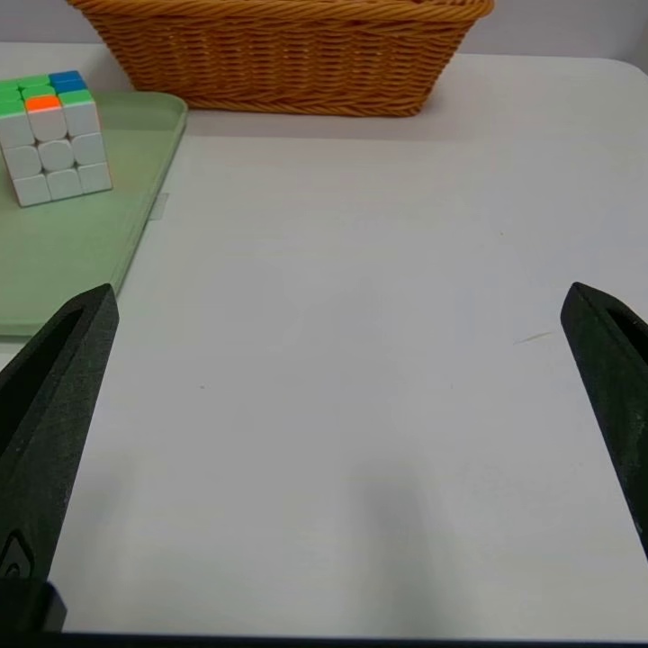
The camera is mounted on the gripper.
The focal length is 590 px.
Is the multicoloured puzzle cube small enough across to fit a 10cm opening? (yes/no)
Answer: Yes.
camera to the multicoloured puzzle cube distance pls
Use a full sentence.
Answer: The distance from the camera to the multicoloured puzzle cube is 31.0cm.
